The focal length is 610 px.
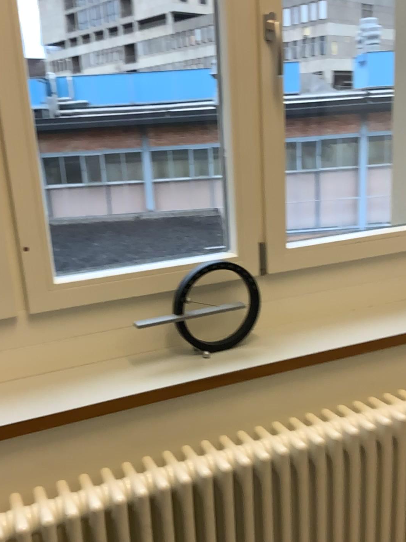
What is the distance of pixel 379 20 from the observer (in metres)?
2.09

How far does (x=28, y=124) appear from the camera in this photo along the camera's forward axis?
1.33m

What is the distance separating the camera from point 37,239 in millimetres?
1367

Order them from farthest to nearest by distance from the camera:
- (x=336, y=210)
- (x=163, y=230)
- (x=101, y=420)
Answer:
(x=163, y=230), (x=336, y=210), (x=101, y=420)

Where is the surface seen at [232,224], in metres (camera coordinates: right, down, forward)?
(0.08, -0.12, 1.57)

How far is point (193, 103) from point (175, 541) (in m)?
2.51

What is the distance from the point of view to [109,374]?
145 centimetres

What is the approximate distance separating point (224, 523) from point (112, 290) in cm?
59

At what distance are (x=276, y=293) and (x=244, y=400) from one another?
0.35 m

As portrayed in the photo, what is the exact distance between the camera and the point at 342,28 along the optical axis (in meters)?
2.30

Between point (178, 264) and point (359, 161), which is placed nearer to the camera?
point (178, 264)

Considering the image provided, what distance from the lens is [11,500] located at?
3.92 ft

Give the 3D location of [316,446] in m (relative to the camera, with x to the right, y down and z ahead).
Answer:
(0.25, 0.39, 1.37)

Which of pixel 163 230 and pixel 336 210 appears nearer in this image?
pixel 336 210

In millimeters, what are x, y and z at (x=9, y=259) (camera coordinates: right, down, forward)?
(-428, -26, 1354)

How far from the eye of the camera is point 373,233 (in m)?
1.78

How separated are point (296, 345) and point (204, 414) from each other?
0.95 feet

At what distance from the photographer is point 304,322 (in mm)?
1699

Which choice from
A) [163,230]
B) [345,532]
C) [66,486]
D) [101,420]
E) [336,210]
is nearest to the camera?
[66,486]

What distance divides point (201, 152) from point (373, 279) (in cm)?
204

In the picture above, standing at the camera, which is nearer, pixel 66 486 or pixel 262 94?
pixel 66 486

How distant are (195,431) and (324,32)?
66.4 inches

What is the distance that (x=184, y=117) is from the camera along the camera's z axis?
3.52 meters
